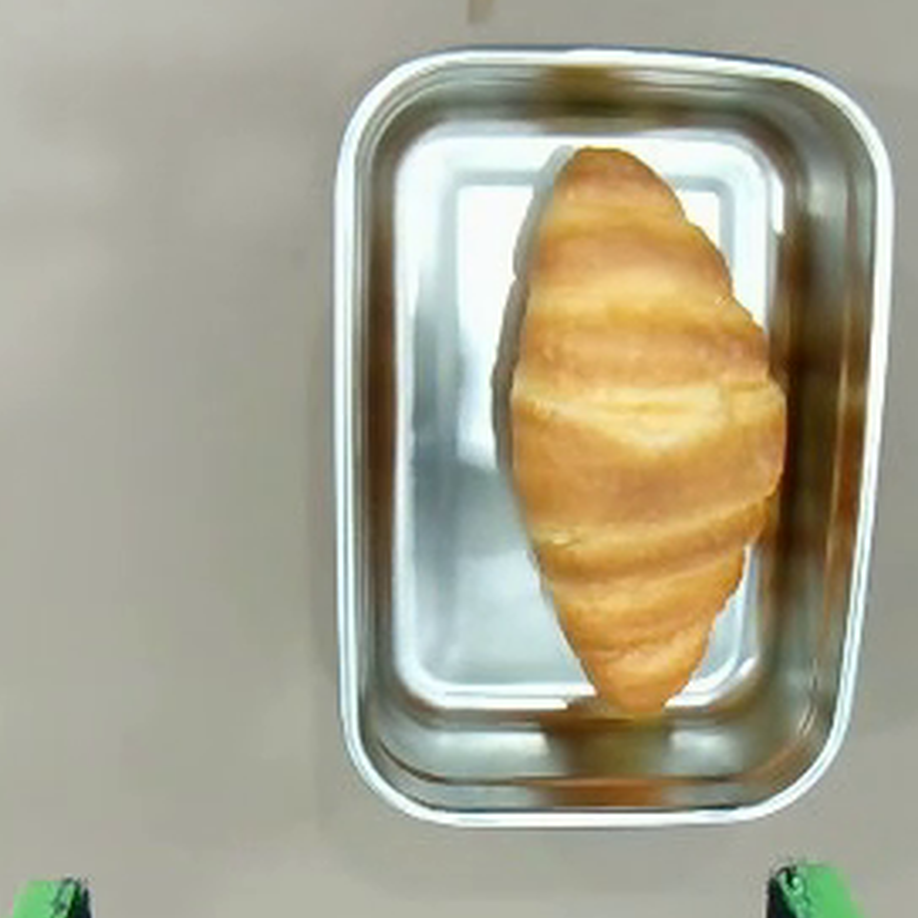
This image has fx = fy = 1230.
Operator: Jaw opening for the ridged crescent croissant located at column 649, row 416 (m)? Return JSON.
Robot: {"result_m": 0.067}
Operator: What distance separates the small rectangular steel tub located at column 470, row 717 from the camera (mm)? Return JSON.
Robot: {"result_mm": 350}
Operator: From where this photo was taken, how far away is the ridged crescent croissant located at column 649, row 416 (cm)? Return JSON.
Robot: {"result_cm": 28.0}
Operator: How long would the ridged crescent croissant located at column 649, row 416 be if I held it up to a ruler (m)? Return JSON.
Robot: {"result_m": 0.140}
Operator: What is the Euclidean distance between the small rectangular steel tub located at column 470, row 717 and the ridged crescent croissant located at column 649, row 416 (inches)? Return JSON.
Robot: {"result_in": 4.4}
